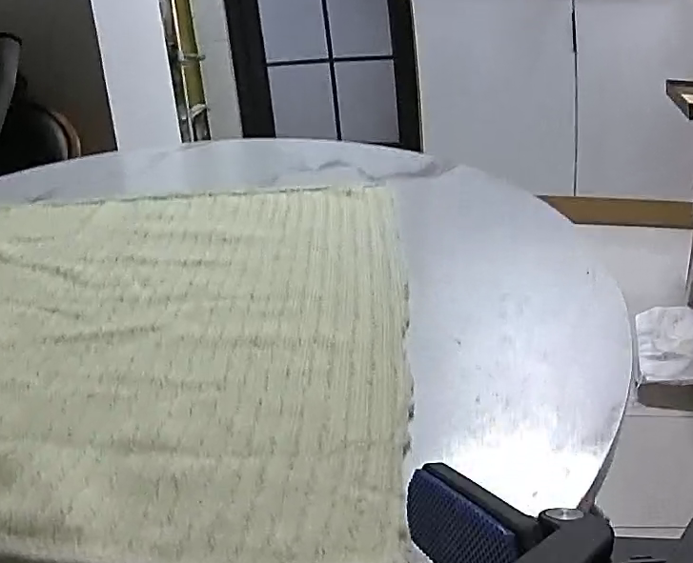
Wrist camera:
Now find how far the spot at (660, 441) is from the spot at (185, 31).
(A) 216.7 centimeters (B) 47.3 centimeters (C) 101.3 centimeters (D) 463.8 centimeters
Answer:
(A) 216.7 centimeters
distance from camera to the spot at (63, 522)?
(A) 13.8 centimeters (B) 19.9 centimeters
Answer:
(B) 19.9 centimeters
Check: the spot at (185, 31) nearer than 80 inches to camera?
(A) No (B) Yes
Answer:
(A) No
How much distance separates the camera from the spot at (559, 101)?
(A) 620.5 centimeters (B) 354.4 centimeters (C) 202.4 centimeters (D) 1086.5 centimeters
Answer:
(C) 202.4 centimeters
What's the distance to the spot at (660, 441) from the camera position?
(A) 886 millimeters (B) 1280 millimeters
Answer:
(B) 1280 millimeters
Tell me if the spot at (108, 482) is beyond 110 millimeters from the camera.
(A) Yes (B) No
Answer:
(A) Yes
